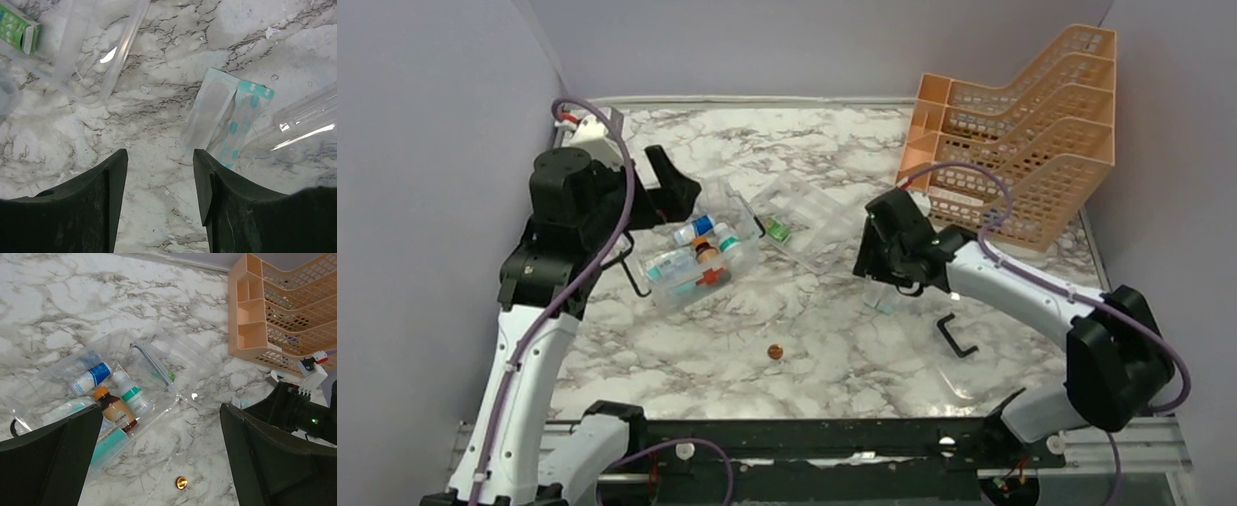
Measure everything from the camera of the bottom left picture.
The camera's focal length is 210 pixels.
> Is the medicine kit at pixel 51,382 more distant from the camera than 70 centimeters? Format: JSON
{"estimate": false}
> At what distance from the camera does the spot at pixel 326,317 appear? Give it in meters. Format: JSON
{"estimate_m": 0.650}
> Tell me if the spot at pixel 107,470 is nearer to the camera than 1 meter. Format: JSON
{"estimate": true}
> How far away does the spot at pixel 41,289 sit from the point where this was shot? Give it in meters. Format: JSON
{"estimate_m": 0.439}
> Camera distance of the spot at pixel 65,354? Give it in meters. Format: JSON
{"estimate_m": 0.423}
